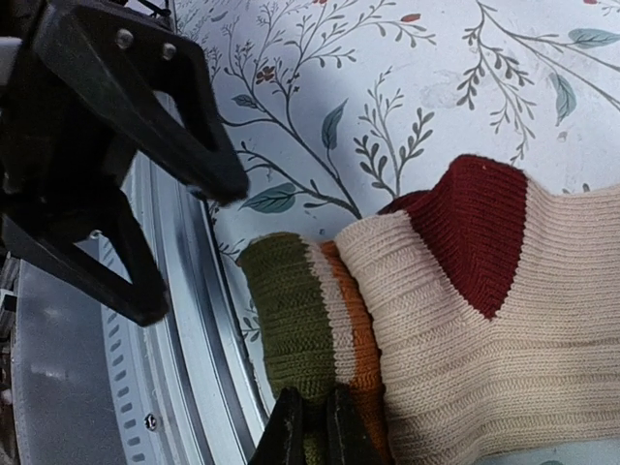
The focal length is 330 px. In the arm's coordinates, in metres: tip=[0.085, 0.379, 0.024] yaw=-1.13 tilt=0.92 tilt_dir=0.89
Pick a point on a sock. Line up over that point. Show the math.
Sock: pixel (487, 273)
Going straight down, the gripper lands at: (315, 398)
Gap right in the picture ≈ 0.054 m
Gap up in the picture ≈ 0.033 m
Picture right, in the arm's axes = (cos(yaw), sin(yaw)) = (cos(-1.13), sin(-1.13)) = (0.427, -0.904)
Picture up, in the arm's axes = (-sin(yaw), cos(yaw)) = (0.904, 0.427)
Move = gap right · picture right + gap up · picture up = 0.054 · (0.427, -0.904) + 0.033 · (0.904, 0.427) = (0.053, -0.035) m
Target = tip + move = (0.085, 0.379) + (0.053, -0.035) = (0.138, 0.344) m
Length of the move = √(0.053² + (-0.035)²) = 0.064 m
Lined up already (within 0.02 m)? 0.064 ≥ 0.02, so no
